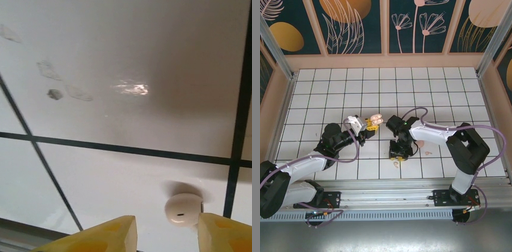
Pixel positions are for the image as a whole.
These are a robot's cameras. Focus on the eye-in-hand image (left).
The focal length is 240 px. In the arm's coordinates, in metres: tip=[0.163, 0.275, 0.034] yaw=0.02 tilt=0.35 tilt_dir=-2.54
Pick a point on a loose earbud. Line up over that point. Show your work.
Loose earbud: at (182, 209)
Where the gripper would land: (180, 182)
Offset right in the picture ~ 0.003 m
Offset up in the picture ~ -0.007 m
Picture right, in the arm's axes = (cos(yaw), sin(yaw)) = (cos(0.02), sin(0.02)) = (1.000, 0.020)
Picture up, in the arm's axes = (-sin(yaw), cos(yaw)) = (-0.020, 1.000)
Move = offset right * picture right + offset up * picture up = 0.003 * (1.000, 0.020) + (-0.007) * (-0.020, 1.000) = (0.003, -0.007) m
Target = tip + move = (0.163, 0.275) + (0.003, -0.007) = (0.166, 0.268) m
Length of the move = sqrt(0.003**2 + (-0.007)**2) = 0.008 m
Lined up to begin with (within 0.02 m)? 0.008 < 0.02, so yes
